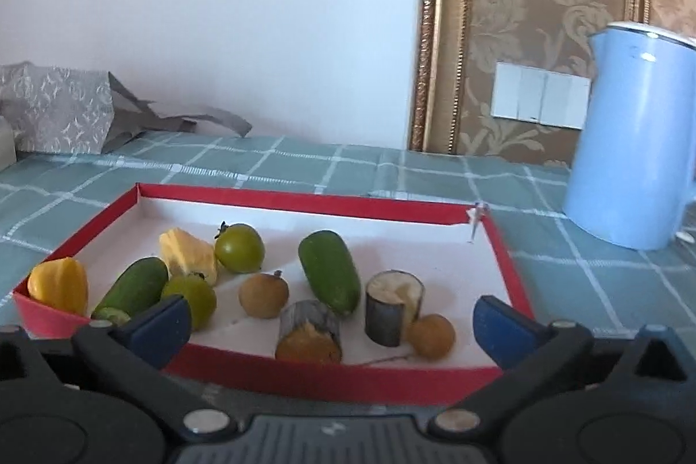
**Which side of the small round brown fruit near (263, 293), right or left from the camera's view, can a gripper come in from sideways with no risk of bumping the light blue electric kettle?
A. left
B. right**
A.

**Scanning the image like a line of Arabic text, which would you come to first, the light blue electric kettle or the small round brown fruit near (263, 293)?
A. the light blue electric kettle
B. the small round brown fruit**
A.

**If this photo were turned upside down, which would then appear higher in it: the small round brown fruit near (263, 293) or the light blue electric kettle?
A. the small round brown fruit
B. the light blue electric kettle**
A.

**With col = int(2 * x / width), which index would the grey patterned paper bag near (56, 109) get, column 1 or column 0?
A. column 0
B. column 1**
A.

